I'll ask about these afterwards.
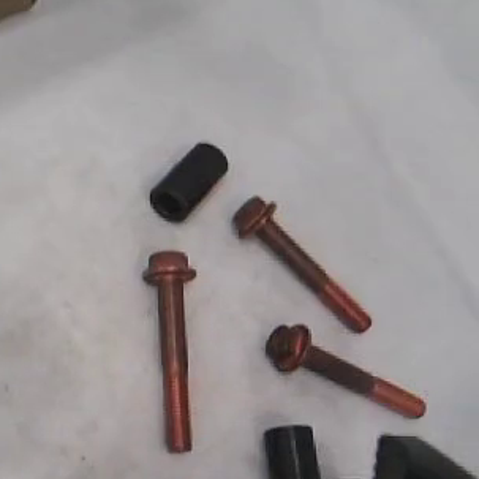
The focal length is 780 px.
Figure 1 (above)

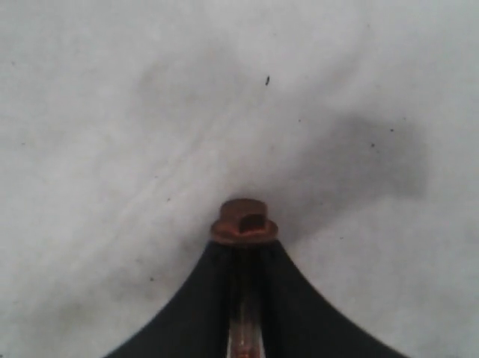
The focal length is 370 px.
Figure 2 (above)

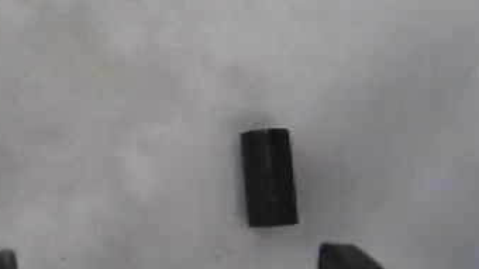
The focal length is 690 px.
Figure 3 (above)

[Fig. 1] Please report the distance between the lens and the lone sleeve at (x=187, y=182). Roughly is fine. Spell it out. thirty-one centimetres
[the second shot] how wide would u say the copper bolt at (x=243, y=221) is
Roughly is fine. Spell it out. two centimetres
